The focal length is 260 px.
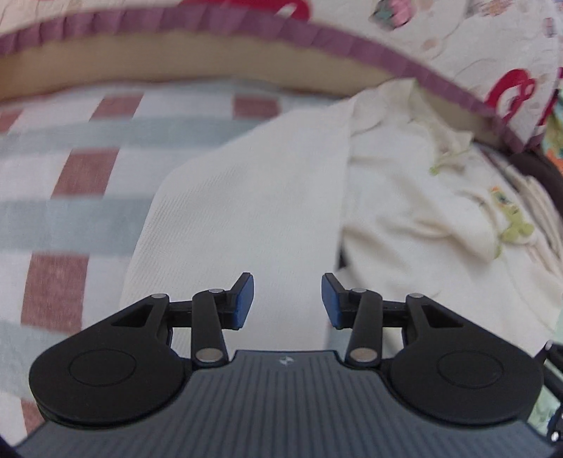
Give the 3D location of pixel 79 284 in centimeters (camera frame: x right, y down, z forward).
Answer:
(-16.4, 5.6, 15.6)

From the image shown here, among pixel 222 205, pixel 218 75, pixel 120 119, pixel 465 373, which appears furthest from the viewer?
pixel 218 75

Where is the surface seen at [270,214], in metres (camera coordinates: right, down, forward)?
(-0.013, 0.000, 0.239)

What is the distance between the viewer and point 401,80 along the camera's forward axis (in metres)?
0.416

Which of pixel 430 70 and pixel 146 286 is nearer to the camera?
pixel 146 286

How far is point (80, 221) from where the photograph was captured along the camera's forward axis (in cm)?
18.7

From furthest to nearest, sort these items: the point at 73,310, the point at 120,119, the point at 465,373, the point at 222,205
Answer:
the point at 120,119 → the point at 222,205 → the point at 73,310 → the point at 465,373

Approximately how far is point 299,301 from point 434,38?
0.498 metres

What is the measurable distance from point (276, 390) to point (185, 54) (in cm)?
42.6

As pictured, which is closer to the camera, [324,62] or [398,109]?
[324,62]

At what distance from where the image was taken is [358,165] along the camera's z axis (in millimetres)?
312

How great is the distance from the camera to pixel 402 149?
1.233 ft

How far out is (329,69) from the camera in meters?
0.391

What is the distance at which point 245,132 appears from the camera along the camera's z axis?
31.2 cm

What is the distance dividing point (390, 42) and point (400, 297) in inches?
15.94

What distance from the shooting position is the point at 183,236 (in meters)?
0.208

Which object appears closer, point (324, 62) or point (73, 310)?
point (73, 310)

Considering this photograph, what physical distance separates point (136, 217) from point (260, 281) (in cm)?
12.4

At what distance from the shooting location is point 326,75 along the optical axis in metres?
0.400

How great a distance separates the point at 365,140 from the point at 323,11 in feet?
0.707

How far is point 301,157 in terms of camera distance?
0.952ft

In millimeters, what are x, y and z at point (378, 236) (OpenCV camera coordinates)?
(95, 22, 248)
